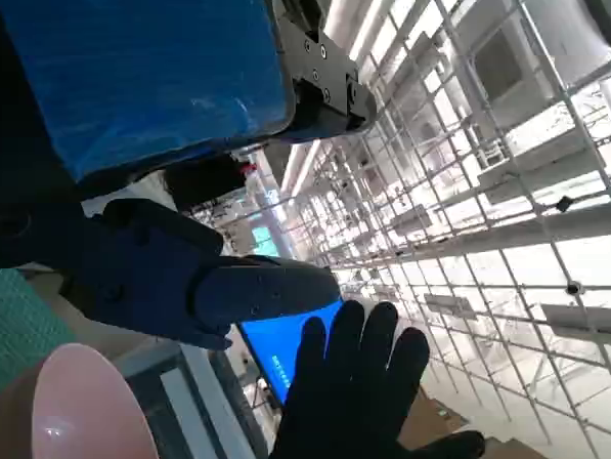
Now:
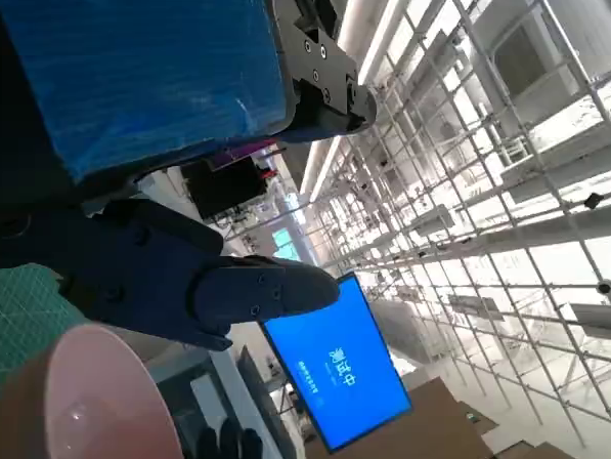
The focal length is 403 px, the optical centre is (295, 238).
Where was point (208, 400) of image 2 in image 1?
[178, 394]
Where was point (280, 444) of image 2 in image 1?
[252, 439]
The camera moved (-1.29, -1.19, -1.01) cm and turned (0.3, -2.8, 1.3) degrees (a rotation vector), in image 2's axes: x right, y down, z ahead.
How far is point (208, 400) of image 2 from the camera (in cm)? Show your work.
In image 1: (178, 394)
Lens distortion: small
Without the rotation = (178, 394) rotated by (-0.3, 2.8, -1.3) degrees = (202, 397)
Disparity in x = 202 - 208 = -6 px, too small to triangulate
Estimated depth ~ 109.4 cm
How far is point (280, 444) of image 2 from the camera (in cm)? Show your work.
In image 1: (252, 439)
Lens distortion: small
Without the rotation = (252, 439) rotated by (-0.3, 2.8, -1.3) degrees = (276, 442)
Disparity in x = 276 - 280 = -4 px, too small to triangulate
Estimated depth ~ 122.7 cm
